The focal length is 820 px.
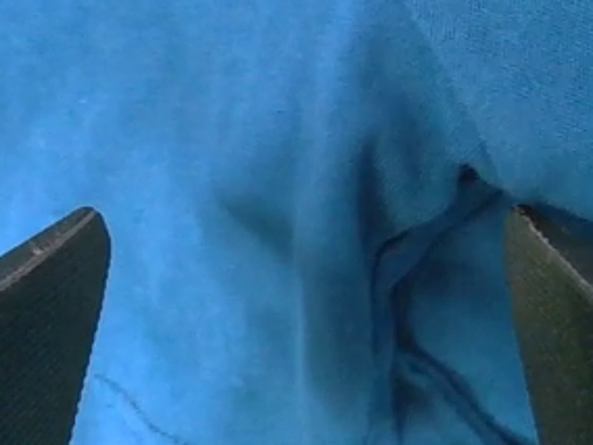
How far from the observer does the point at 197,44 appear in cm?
16.7

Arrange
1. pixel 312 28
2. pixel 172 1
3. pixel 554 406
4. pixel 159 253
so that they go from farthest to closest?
pixel 159 253 → pixel 172 1 → pixel 312 28 → pixel 554 406

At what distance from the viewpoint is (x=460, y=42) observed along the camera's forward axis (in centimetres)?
13.3

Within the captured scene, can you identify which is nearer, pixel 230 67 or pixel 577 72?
pixel 577 72

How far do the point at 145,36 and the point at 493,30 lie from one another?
79 mm

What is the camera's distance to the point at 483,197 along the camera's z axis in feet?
0.48

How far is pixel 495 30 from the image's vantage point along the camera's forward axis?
0.13 m

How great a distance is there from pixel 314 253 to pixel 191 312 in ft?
0.15

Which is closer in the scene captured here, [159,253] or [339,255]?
[339,255]

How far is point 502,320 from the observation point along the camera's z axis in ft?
0.51

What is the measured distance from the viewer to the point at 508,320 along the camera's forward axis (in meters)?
0.15

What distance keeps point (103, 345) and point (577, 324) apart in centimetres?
13.8

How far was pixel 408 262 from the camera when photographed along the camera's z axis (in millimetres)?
156

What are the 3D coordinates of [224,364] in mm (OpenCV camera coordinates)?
(-16, 31, 185)

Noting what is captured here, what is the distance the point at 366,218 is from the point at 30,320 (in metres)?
0.06

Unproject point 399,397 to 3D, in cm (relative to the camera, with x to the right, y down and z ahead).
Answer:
(2.1, 3.4, 16.7)

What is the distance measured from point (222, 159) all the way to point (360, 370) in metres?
0.05

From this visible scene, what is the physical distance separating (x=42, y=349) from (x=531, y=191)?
79mm

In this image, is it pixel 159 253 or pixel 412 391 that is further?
pixel 159 253

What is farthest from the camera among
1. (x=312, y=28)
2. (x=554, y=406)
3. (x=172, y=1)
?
(x=172, y=1)

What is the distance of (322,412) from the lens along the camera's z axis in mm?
164

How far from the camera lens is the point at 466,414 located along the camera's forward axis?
165mm

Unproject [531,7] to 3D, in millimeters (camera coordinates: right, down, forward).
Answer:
(38, -34, 126)
